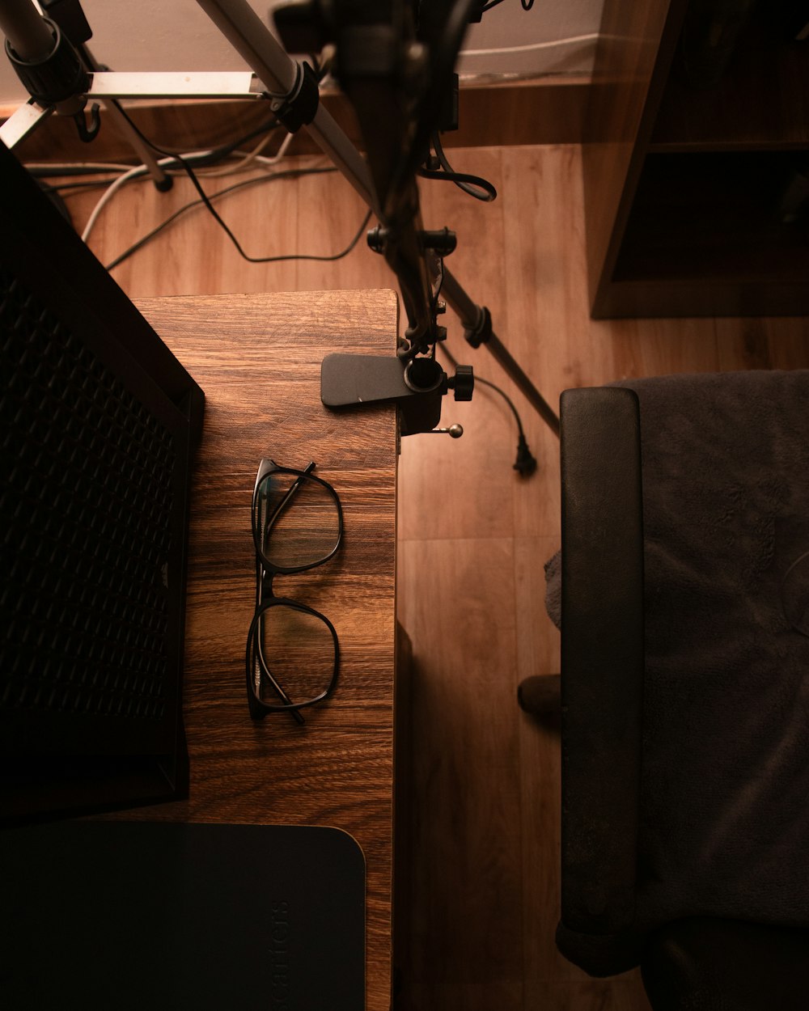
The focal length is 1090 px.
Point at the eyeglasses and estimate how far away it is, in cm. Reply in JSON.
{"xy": [282, 619], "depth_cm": 61.5}
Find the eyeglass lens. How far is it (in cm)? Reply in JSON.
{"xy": [295, 653], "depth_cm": 60.9}
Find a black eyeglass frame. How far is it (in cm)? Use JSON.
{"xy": [275, 601], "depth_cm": 60.4}
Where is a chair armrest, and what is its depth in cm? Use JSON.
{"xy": [601, 658], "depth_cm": 56.1}
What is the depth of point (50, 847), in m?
0.58
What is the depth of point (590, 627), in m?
0.56
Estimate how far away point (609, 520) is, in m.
0.57
